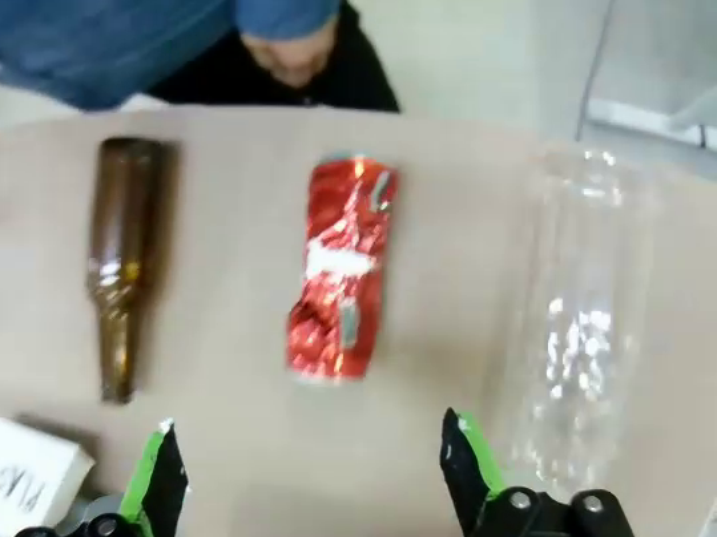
the crushed can at [341, 286] real width (cm) = 4.6
the crushed can at [341, 286] longest visible dimension (cm) = 12.8
farther of the table at [213, 324] and the crushed can at [341, 286] = table
d(the crushed can at [341, 286], the table at [213, 324]) (cm) = 11.6
